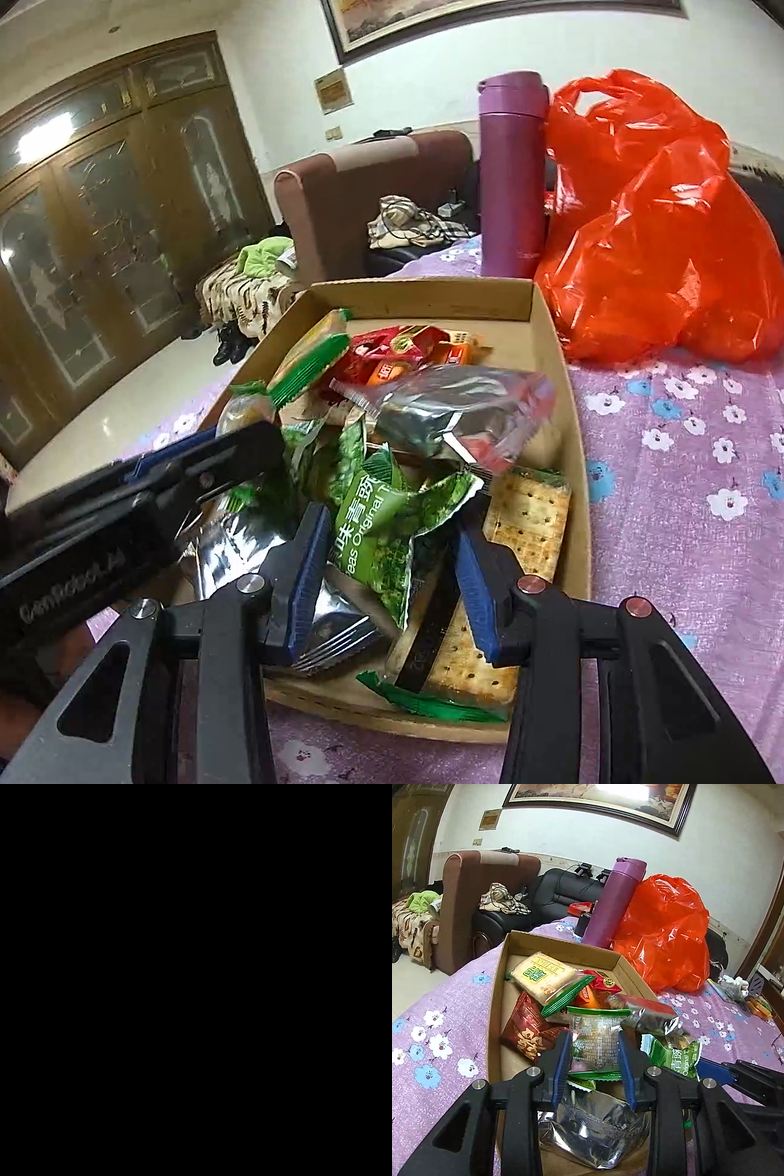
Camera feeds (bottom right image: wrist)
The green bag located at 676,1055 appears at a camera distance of 12.4 centimeters.
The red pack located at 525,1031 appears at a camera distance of 14.1 centimeters.
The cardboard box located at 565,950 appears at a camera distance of 30.6 centimeters.
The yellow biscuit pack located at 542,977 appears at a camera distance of 18.5 centimeters.
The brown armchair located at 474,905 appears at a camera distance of 102.9 centimeters.
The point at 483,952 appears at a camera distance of 117.5 centimeters.
